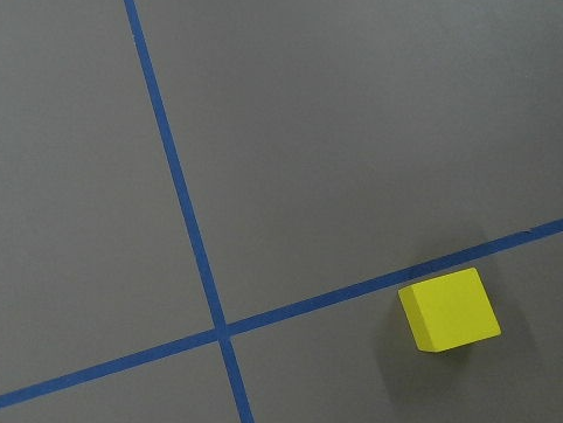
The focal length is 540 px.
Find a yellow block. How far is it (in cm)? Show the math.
Pixel: (449, 310)
Endpoints: (440, 277), (459, 345)
Span in the image = sqrt((459 - 440)^2 + (345 - 277)^2) = 71 px
Actual span: about 4.8 cm
Distance from the camera = focal length * actual span / span in the image = 540 * 4.8 / 71 = 36.5 cm
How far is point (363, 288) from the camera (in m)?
0.45
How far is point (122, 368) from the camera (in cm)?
45.3
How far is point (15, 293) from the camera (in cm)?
47.9
